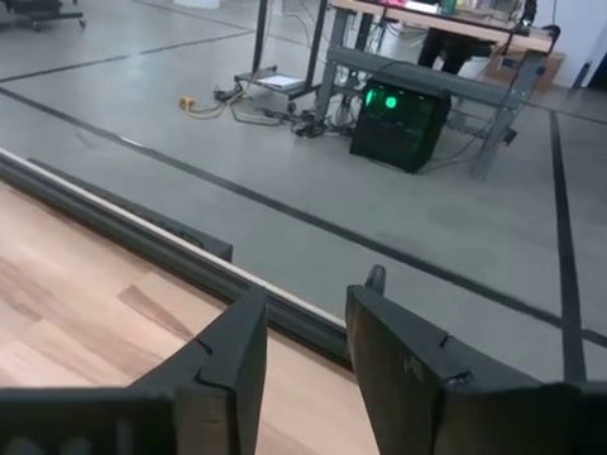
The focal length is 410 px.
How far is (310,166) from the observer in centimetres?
246.5

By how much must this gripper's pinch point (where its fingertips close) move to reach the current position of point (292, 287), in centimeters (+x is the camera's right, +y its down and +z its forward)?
(-4.5, 21.2, 147.8)

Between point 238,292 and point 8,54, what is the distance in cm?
398.2

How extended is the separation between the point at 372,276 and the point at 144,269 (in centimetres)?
19.8

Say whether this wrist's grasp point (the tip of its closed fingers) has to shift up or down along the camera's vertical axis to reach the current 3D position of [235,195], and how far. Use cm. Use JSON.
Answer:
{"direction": "up", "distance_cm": 18.2}

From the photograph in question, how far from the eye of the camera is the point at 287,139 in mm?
2719

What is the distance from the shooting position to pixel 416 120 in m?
2.46

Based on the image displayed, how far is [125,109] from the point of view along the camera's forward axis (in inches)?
105.59

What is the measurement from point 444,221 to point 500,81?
1132mm

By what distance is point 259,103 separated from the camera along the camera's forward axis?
318.3cm

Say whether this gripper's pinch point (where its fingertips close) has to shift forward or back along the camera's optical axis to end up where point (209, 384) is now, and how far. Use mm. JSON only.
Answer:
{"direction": "back", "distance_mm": 52}

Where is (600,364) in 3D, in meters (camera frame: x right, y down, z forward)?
(1.055, 0.491, 1.553)

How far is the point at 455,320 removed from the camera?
5.258 feet

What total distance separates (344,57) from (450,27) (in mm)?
623

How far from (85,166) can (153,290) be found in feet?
6.56

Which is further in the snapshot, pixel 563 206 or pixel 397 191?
pixel 563 206

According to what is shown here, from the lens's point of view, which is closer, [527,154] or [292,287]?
[292,287]

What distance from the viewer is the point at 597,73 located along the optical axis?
17.087 ft

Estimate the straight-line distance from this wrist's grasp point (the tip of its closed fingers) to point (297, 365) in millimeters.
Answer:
215

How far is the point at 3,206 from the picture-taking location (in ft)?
1.27

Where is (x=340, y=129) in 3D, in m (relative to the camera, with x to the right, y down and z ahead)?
(0.252, -0.678, 2.883)

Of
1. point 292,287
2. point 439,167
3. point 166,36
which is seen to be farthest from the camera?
point 166,36

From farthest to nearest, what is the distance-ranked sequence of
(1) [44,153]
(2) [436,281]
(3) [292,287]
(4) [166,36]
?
(4) [166,36], (1) [44,153], (2) [436,281], (3) [292,287]

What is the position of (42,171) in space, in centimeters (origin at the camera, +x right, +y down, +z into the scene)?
(-28.9, -6.2, 43.0)

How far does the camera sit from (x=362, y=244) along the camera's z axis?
1.90m

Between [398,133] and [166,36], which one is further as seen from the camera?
[166,36]

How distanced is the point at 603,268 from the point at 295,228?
1494 mm
